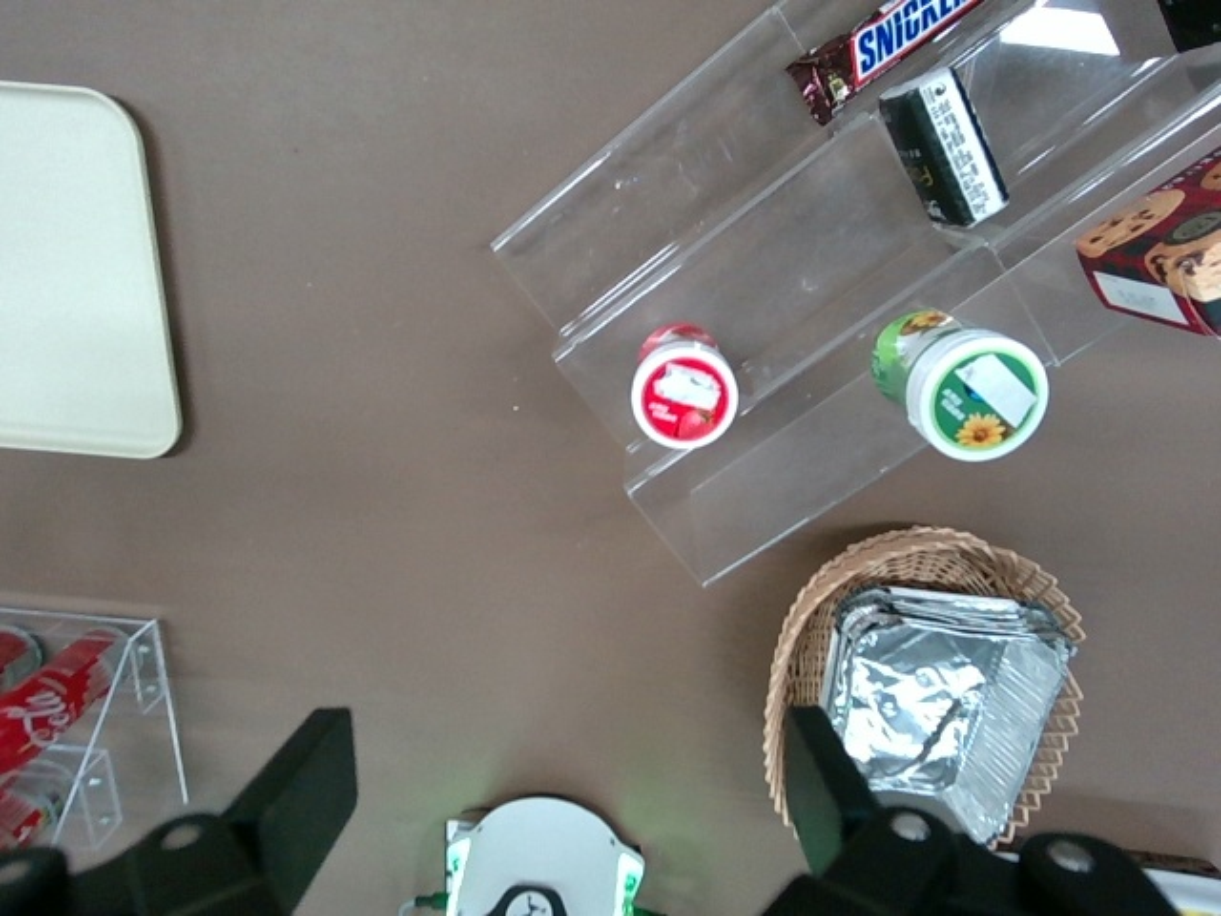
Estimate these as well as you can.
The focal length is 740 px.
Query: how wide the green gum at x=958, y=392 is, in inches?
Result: 2.1 inches
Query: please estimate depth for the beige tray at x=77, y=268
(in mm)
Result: 541 millimeters
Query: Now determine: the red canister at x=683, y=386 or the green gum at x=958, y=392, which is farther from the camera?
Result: the red canister
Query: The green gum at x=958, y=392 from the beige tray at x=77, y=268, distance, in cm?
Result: 60.4 centimeters
